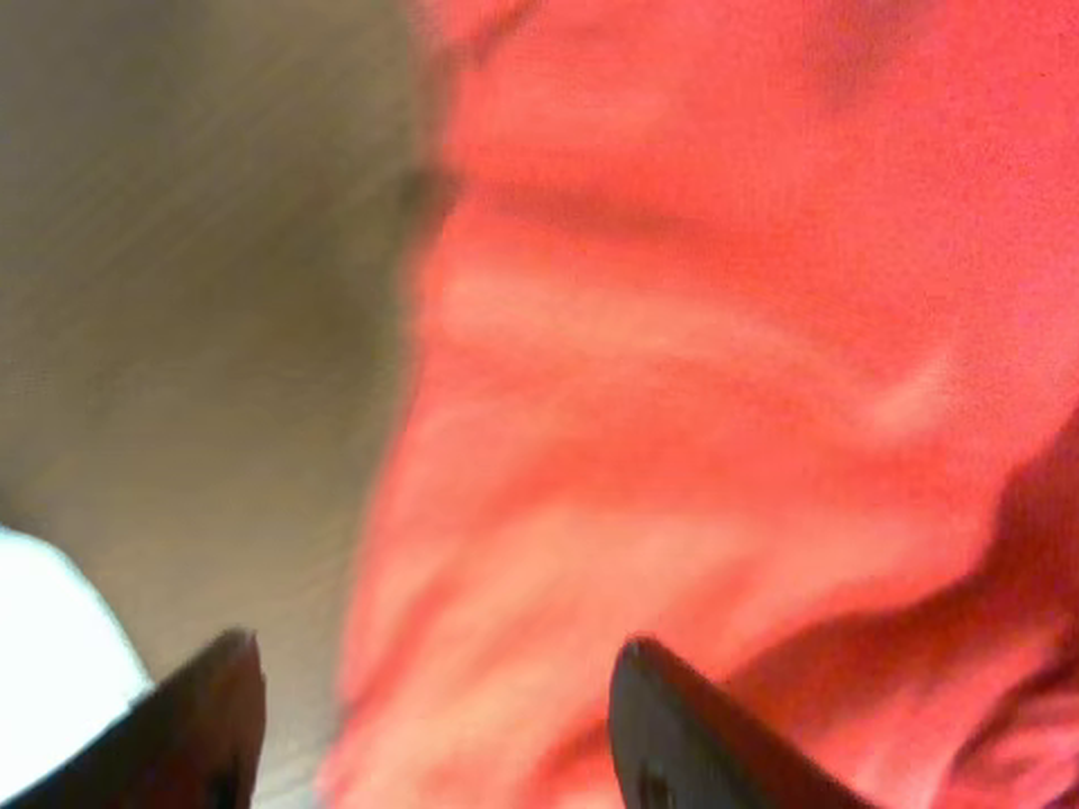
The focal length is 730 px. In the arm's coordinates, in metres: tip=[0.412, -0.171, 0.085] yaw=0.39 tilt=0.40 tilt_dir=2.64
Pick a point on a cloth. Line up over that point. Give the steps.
Cloth: at (781, 448)
Going straight down, the gripper lands at: (532, 499)
Offset right in the picture ~ 0.057 m
Offset up in the picture ~ 0.017 m
Picture right, in the arm's axes = (cos(yaw), sin(yaw)) = (cos(0.39), sin(0.39)) = (0.925, 0.380)
Picture up, in the arm's axes = (-sin(yaw), cos(yaw)) = (-0.380, 0.925)
Move = offset right * picture right + offset up * picture up = 0.057 * (0.925, 0.380) + 0.017 * (-0.380, 0.925) = (0.046, 0.037) m
New position = tip + move = (0.412, -0.171) + (0.046, 0.037) = (0.458, -0.134) m
Length of the move = sqrt(0.046**2 + 0.037**2) = 0.059 m
Lined up before moving (within 0.02 m)? 0.059 >= 0.02, so no
